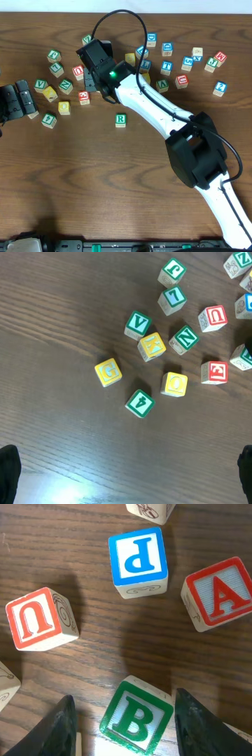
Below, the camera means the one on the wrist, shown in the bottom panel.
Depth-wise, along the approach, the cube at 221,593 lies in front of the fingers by 4.0 centimetres.
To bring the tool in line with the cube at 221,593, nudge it right.
